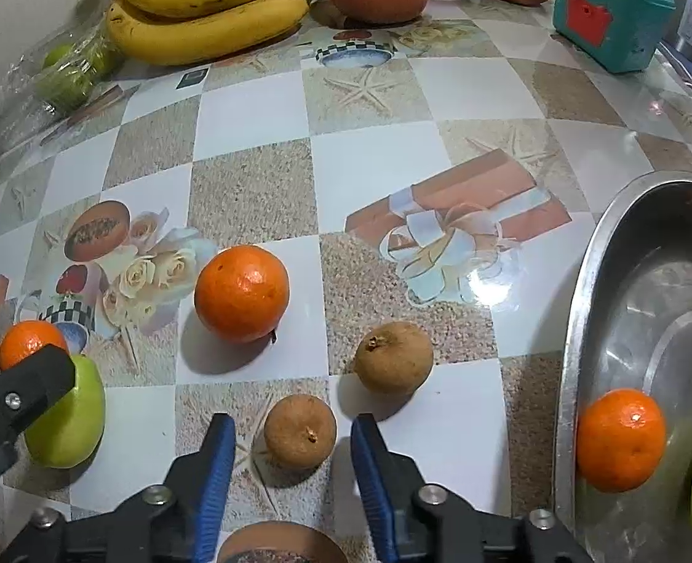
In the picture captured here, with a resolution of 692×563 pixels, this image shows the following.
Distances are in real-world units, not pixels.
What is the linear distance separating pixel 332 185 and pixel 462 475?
5.32 inches

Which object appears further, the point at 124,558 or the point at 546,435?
the point at 546,435

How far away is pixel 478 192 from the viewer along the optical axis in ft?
0.541

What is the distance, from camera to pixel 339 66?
210 millimetres

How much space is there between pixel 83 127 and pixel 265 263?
0.237 metres

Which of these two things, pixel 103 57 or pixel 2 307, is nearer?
pixel 2 307

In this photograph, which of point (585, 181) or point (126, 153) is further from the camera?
point (126, 153)

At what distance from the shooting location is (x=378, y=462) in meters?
0.088

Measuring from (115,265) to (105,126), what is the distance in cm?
13.5

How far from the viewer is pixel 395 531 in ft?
0.213

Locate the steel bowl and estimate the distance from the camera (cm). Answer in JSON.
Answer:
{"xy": [592, 273], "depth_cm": 11.1}

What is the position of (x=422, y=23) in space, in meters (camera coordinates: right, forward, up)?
(0.064, 0.229, 0.191)

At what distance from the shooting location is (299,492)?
123mm

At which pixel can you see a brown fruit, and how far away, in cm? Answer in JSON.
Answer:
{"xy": [299, 432], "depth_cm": 11.2}

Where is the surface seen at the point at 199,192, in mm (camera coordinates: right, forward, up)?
(-75, 183, 48)

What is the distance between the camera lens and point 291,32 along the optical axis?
24.1cm

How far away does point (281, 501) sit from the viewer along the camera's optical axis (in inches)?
4.80

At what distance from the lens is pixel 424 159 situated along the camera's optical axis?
17.5 centimetres

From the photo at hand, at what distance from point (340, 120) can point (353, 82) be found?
0.035m

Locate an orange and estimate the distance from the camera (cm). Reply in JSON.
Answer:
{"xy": [242, 293], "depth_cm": 12.5}

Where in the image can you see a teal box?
(605, 21)
